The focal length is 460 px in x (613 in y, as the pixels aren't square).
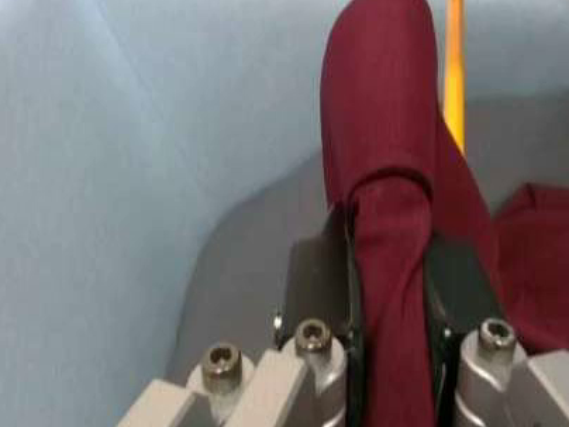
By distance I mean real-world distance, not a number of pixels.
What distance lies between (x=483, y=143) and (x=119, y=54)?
18.98 inches

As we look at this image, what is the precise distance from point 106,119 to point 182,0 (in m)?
0.148

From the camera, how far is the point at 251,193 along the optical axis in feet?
2.408

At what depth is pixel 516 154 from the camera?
0.535 metres

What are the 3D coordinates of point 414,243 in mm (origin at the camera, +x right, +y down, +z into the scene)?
(31, 5, 107)

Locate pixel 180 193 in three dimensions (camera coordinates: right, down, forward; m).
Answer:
(-0.154, -0.022, 0.708)

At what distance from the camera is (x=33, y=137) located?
0.505 meters

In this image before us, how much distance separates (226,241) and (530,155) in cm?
42.7

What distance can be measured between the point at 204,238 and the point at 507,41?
18.94 inches

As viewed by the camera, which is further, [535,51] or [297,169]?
[297,169]

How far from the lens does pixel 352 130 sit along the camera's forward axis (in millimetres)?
118

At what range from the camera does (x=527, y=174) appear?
0.514 meters

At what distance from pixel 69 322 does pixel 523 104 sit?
573 millimetres

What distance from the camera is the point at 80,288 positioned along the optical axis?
0.518 meters

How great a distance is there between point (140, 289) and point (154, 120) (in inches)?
7.28

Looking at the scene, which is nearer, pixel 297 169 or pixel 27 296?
pixel 27 296

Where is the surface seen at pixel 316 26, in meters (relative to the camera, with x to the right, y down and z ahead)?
(0.041, -0.179, 0.589)

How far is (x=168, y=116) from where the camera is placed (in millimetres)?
676

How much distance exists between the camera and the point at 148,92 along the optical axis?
0.658 meters

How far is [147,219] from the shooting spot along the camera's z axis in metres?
0.637
